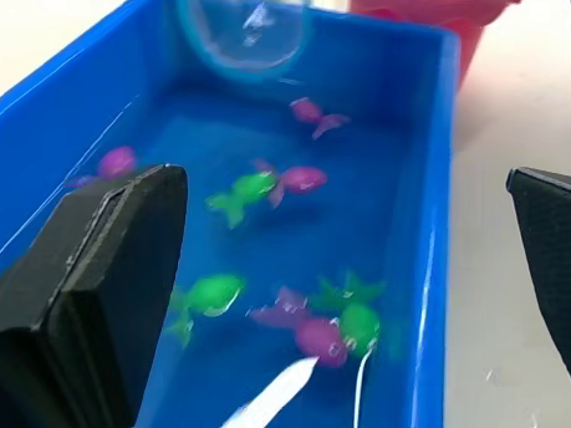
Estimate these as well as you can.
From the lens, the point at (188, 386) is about nineteen centimetres away.
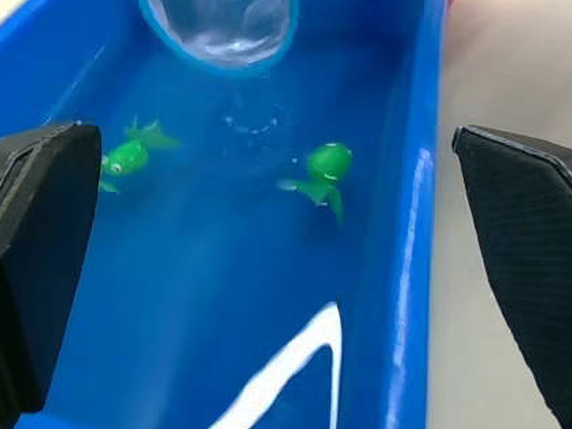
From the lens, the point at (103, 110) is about twenty-seven centimetres away.
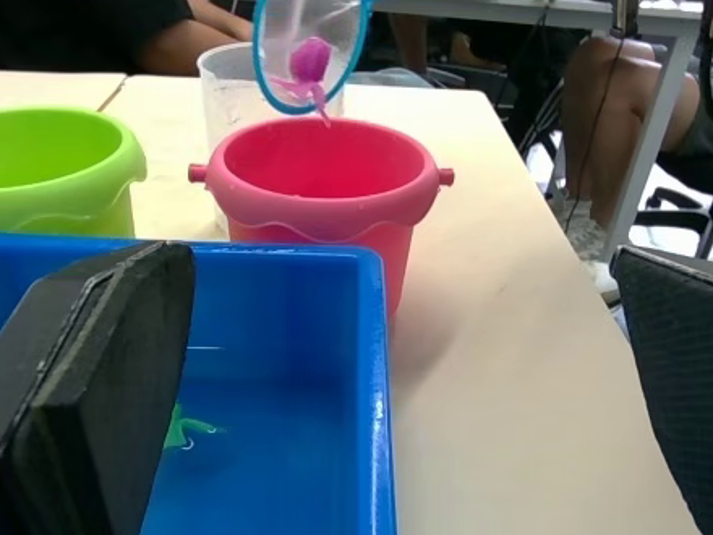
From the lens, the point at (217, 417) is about twenty-seven centimetres away.
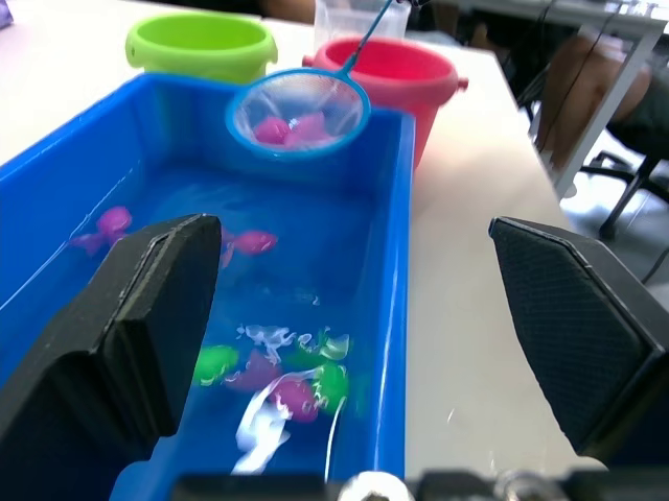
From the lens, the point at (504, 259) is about nine centimetres away.
